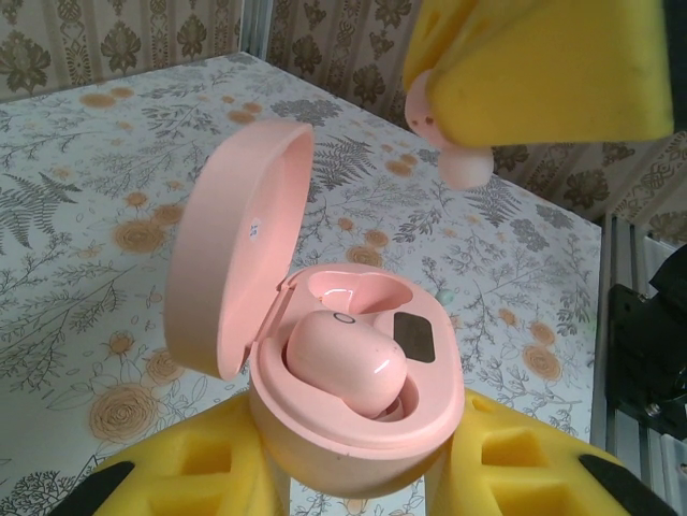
Grasp planning: width of the seated earbud at [337, 354]? 1.3cm wide.
how long is the seated earbud at [337, 354] actually, not in the image 2.0cm.
I want to know how far the pink charging case is from the camera. Its depth is about 6.1cm.
